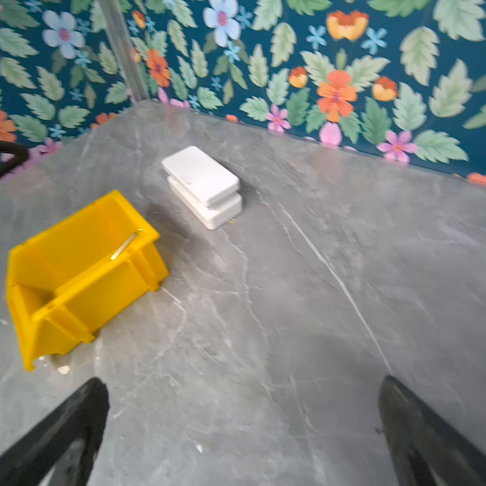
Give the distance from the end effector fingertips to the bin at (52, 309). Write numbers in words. ten inches
